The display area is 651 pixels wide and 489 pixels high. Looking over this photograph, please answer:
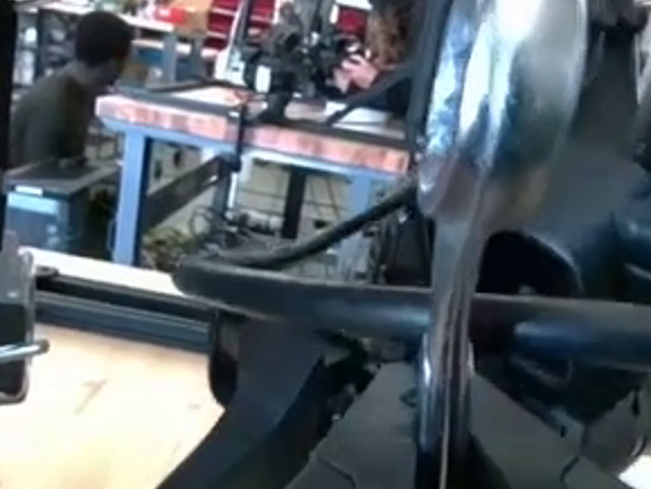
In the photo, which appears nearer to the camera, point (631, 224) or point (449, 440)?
point (449, 440)

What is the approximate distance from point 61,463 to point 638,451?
14.08 inches

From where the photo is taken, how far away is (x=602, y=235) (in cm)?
15.4

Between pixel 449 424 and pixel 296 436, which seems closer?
pixel 449 424

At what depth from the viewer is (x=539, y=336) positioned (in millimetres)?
94

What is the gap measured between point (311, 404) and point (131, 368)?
1.422 feet

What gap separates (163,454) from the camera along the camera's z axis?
0.469 m

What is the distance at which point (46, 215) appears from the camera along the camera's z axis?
216.6 centimetres

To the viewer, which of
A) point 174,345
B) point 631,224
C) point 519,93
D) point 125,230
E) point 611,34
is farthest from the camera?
point 125,230

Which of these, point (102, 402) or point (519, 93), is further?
point (102, 402)

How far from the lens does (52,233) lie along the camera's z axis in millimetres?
2173

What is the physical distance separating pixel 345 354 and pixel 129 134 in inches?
71.26

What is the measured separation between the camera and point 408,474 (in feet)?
0.228

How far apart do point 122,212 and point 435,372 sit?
1949mm

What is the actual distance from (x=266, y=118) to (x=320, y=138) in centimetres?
15.5

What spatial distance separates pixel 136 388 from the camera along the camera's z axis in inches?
21.53

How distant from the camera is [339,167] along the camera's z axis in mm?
1852

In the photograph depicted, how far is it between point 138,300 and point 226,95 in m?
1.478

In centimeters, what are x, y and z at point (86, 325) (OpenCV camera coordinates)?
(-20.2, 6.9, 62.9)

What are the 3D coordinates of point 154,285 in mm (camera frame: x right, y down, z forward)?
(-166, 40, 724)

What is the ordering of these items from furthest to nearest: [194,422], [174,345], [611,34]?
[174,345]
[194,422]
[611,34]

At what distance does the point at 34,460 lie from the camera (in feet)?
1.443

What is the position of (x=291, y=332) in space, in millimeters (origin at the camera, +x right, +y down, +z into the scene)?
(-8, 22, 185)
